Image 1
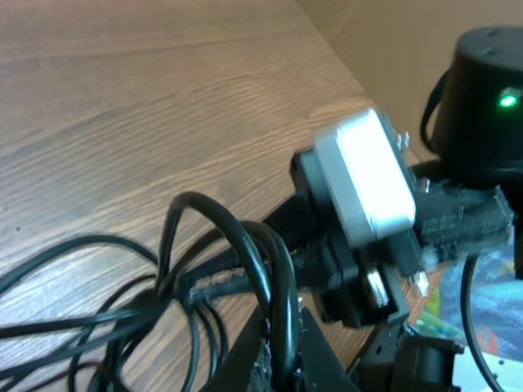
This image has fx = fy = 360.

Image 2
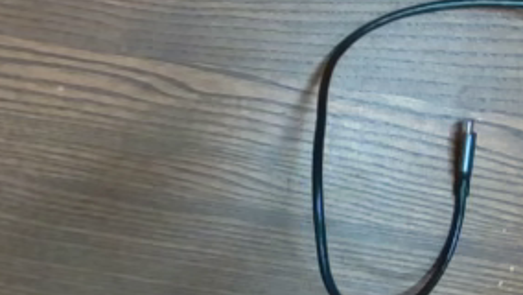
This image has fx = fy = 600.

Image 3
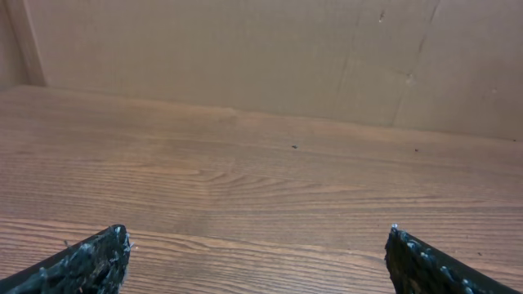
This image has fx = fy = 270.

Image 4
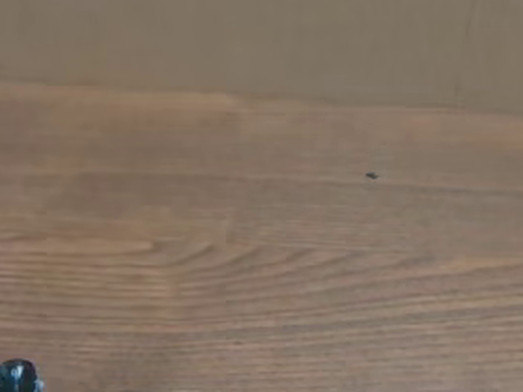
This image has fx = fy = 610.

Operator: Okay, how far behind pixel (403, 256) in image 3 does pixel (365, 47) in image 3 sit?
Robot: About 466 mm
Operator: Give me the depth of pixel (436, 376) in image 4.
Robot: About 310 mm
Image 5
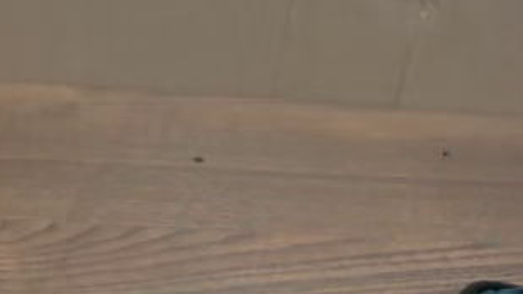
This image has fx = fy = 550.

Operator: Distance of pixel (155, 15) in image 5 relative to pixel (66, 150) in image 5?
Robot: About 188 mm
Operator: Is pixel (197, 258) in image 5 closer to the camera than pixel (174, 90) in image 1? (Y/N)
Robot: Y
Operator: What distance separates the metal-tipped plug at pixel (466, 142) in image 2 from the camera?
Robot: About 333 mm
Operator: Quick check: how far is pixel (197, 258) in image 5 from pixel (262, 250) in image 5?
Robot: About 48 mm
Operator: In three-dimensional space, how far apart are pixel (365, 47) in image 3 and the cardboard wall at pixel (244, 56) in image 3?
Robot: About 253 mm
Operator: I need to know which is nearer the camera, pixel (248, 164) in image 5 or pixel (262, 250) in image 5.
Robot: Pixel (262, 250) in image 5
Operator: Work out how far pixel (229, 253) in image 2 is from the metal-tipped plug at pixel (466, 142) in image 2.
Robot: About 146 mm
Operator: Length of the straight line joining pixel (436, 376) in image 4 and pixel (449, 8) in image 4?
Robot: About 383 mm
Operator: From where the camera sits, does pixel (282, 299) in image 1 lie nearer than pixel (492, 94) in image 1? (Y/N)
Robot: Y
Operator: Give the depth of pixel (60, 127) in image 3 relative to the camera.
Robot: About 463 mm
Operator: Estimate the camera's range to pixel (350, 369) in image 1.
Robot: About 494 mm
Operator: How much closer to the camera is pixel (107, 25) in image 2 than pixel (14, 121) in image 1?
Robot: 97 mm
